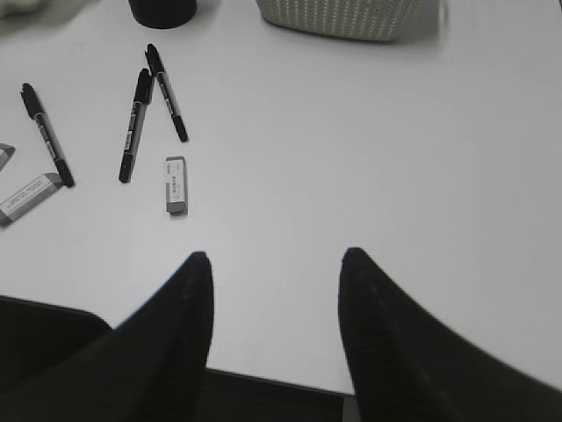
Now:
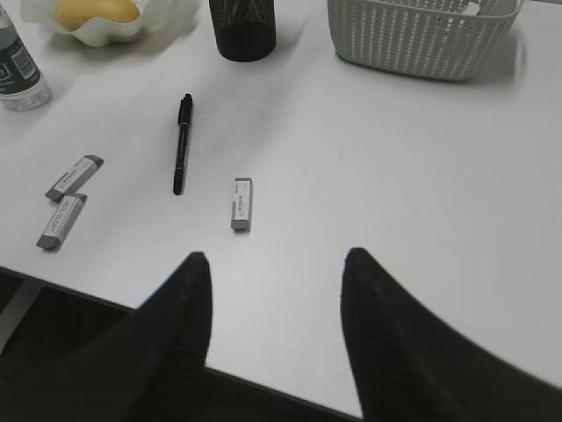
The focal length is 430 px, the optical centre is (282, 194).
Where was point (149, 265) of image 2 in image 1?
[80, 259]
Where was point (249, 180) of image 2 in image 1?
[182, 159]
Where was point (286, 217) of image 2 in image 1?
[223, 195]
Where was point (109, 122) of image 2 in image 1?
[17, 105]
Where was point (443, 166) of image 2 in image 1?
[376, 130]
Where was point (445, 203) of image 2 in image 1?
[379, 167]
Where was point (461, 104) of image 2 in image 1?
[389, 65]
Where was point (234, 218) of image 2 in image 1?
[169, 201]
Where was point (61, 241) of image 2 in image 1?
out of view
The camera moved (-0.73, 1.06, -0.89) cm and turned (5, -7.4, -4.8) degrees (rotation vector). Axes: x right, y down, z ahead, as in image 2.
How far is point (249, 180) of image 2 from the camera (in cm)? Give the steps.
In image 1: (182, 159)
Lens distortion: small
Corrected for the turn = (182, 159) rotated by (-5, 7.4, 4.8) degrees = (241, 191)
Shift in y = 191 − 180 = 11 px
Pixels from centre = 191 − 194 = -3 px
Depth = (focal length × move down − pixels from centre × move ahead) ÷ shift = (430 × 1.06 − (-3) × (-0.89)) ÷ 11 = (455.8 − 2.67) ÷ 11 = 453.13 ÷ 11 = 41.2 cm
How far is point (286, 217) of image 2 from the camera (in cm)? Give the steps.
In image 1: (223, 195)
Lens distortion: small
Corrected for the turn = (223, 195) rotated by (-5, 7.4, 4.8) degrees = (277, 230)
Shift in y = 230 − 217 = 13 px
Pixels from centre = 230 − 194 = 36 px
Depth = (focal length × move down − pixels from centre × move ahead) ÷ shift = (430 × 1.06 − 36 × (-0.89)) ÷ 13 = (455.8 − (-32.04)) ÷ 13 = 487.84 ÷ 13 = 37.5 cm
